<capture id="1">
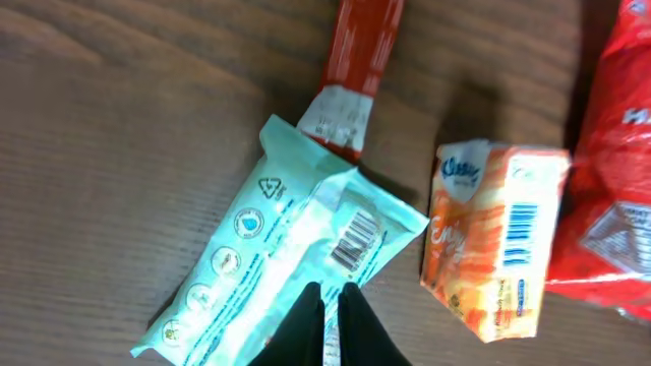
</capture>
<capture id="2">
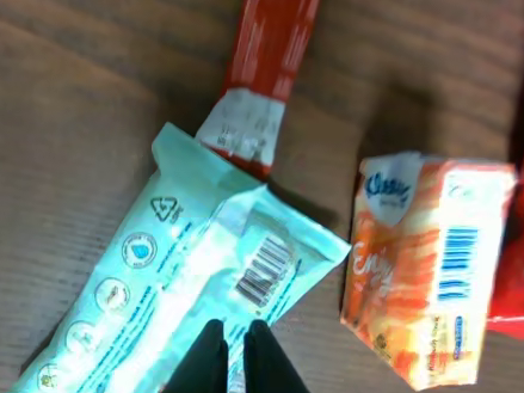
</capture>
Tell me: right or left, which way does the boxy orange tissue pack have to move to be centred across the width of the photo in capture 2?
left
